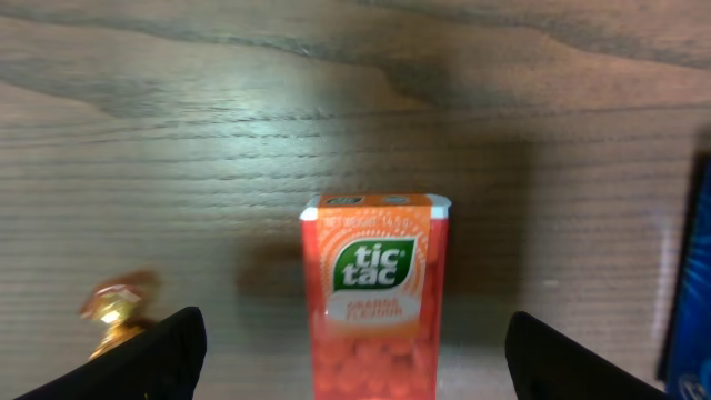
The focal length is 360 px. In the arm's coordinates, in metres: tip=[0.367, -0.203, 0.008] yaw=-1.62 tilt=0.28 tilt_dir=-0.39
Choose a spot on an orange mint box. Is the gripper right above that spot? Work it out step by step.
Orange mint box: at (373, 233)
Going straight down, the gripper lands at: (348, 331)
Error right in the image ≈ 0.007 m
Error up in the image ≈ 0.027 m
Image right, in the arm's axes = (cos(yaw), sin(yaw)) = (cos(-1.62), sin(-1.62)) = (-0.049, -0.999)
Image up, in the arm's axes = (-sin(yaw), cos(yaw)) = (0.999, -0.049)
Move = error right × image right + error up × image up = 0.007 × (-0.049, -0.999) + 0.027 × (0.999, -0.049) = (0.027, -0.008) m
Target = tip + move = (0.367, -0.203) + (0.027, -0.008) = (0.394, -0.211) m
Length of the move = √(0.027² + (-0.008)²) = 0.028 m
Lined up (within 0.02 m)? 0.028 ≥ 0.02, so no
